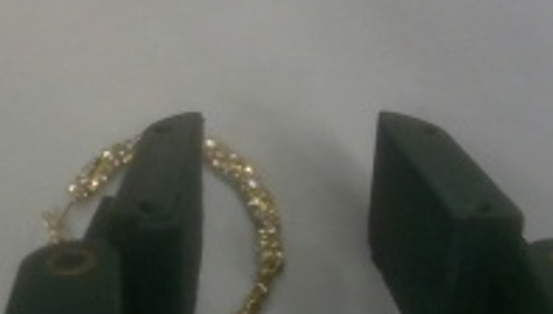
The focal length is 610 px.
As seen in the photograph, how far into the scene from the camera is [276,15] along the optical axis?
0.420ft

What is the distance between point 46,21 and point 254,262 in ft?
0.223

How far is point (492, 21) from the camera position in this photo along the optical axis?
12.8cm

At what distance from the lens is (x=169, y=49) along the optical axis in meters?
0.126

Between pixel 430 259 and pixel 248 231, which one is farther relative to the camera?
pixel 248 231

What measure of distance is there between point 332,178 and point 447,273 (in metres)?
0.048

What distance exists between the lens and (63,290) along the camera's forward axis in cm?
6.4

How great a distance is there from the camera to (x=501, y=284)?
74 millimetres

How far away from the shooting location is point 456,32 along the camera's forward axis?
127 millimetres

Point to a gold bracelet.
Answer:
[245,250]

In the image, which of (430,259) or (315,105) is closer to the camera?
(430,259)

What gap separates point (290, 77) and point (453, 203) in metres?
0.058

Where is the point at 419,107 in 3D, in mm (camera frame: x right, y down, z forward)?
(28, -10, 124)

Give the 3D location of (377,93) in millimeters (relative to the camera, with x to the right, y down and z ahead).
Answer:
(20, -13, 125)

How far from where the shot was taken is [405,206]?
0.282ft

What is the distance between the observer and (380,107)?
12.4 cm
